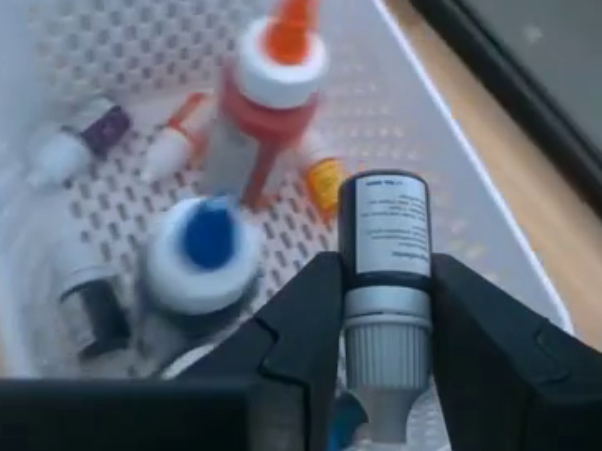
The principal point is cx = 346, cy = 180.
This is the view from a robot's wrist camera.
Q: Could you estimate the x, y, z coordinates of the small bottle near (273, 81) relative to the camera? I'd like them in metres, and the axes are x right, y up, z backward.
A: (-0.021, 0.031, -0.166)
